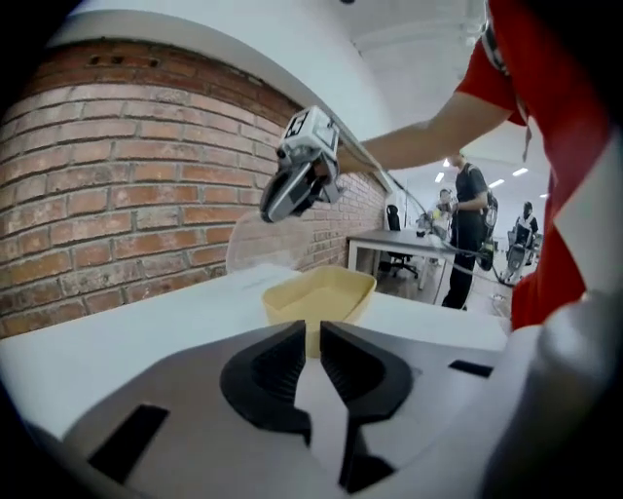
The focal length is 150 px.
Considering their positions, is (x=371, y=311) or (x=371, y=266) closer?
(x=371, y=311)

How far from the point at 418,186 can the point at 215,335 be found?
12.811 ft

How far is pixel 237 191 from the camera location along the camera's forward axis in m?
0.436

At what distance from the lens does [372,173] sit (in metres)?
1.621

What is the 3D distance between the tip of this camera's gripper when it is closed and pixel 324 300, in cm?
14.6

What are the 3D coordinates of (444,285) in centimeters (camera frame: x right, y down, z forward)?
(94.2, 24.5, 81.8)

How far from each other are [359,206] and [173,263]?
143.2 cm

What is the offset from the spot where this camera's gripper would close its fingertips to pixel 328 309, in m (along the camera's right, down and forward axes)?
(0.020, 0.042, 0.116)

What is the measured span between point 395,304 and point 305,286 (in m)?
0.170

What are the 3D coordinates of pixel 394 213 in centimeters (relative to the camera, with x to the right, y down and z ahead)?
(133.5, -58.5, 213.5)

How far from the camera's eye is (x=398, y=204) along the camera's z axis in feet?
8.373

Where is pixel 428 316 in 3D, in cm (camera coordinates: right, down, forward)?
(19.8, 11.1, 19.7)

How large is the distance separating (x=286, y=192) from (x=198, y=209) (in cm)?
32.6

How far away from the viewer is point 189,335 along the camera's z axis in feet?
0.473

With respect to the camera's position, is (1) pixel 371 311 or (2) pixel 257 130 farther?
(2) pixel 257 130

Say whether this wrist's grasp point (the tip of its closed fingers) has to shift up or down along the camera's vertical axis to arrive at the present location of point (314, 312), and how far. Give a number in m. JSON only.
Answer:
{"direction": "down", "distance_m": 0.043}

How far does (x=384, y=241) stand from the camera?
1.010 m

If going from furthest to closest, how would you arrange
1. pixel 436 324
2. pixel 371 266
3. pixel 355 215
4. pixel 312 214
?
pixel 371 266, pixel 355 215, pixel 312 214, pixel 436 324

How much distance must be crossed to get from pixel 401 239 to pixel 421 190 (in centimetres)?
266.9

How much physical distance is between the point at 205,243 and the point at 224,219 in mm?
92

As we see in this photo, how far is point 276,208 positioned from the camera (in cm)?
19.5

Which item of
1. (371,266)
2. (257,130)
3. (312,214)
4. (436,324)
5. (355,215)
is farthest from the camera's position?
(371,266)

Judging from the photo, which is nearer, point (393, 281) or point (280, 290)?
point (280, 290)

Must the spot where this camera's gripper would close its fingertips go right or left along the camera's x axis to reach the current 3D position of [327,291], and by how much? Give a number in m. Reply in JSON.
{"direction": "right", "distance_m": 0.024}

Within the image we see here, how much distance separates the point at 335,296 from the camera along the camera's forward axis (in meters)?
0.265

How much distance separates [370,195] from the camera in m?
1.627

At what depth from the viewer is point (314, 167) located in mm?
222
